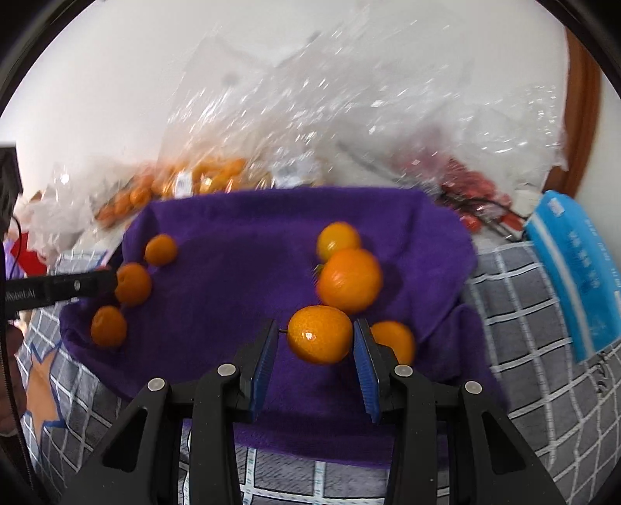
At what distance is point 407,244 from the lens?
0.618 feet

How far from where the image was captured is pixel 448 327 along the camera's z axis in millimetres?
122

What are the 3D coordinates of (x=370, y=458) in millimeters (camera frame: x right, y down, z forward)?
(30, 104, 95)

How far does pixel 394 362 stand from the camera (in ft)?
0.271

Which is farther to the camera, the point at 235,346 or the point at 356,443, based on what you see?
the point at 235,346

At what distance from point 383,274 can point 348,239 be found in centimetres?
3.9

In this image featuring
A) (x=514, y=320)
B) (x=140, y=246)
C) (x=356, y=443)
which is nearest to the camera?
(x=356, y=443)

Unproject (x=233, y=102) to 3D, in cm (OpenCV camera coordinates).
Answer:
(-10.3, -20.4, 23.9)

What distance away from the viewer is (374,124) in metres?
0.176

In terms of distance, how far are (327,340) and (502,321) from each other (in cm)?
14.7

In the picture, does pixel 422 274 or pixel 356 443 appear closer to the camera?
pixel 356 443

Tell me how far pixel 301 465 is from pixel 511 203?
333 mm

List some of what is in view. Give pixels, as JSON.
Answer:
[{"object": "blue tissue pack", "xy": [575, 272]}]

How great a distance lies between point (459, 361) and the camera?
4.21 inches

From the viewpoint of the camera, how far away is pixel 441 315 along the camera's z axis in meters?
0.131

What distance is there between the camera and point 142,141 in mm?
326

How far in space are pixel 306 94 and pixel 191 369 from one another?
26.2cm

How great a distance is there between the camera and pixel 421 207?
7.47 inches
